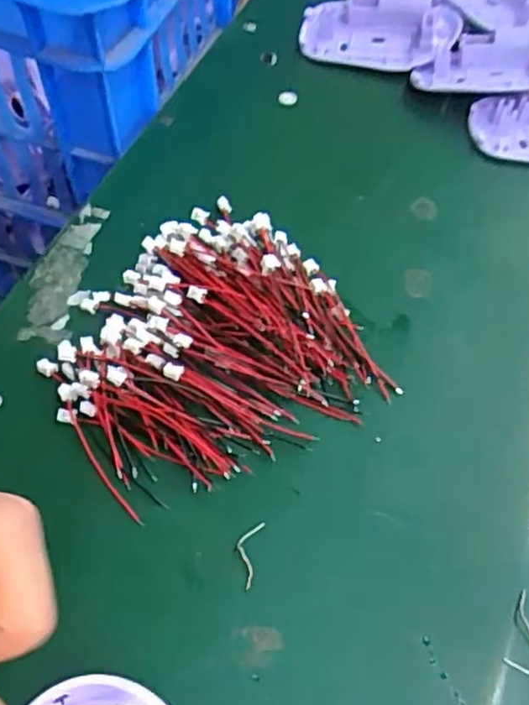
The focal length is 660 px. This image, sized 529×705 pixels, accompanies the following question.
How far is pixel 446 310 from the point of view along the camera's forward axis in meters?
0.320

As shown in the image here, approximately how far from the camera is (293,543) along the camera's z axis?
250 mm

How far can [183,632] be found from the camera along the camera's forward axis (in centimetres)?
23.0

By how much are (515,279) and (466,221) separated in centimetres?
4.4

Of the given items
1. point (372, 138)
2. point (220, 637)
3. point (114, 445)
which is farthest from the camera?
point (372, 138)

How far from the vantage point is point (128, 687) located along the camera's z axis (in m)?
0.214

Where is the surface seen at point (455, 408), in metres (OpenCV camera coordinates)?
(0.085, 0.025, 0.290)

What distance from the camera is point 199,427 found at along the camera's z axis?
10.80 inches

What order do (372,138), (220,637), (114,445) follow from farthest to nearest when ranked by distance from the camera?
(372,138)
(114,445)
(220,637)

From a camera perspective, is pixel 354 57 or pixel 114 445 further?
pixel 354 57

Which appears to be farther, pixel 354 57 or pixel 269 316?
pixel 354 57

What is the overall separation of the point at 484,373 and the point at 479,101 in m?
0.180

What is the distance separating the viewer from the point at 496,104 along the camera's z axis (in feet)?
1.271

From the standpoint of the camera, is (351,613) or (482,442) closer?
(351,613)

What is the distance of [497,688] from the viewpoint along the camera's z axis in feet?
0.710

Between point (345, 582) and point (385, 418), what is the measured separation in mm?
74

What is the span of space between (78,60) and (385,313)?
203 mm

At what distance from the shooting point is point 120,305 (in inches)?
12.24

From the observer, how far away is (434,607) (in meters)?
0.236

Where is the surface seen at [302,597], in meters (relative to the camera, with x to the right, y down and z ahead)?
(0.014, 0.091, 0.238)

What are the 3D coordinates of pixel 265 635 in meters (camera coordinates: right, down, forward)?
(0.000, 0.102, 0.230)

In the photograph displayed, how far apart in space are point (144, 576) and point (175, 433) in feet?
0.192

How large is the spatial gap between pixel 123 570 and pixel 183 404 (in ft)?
0.235
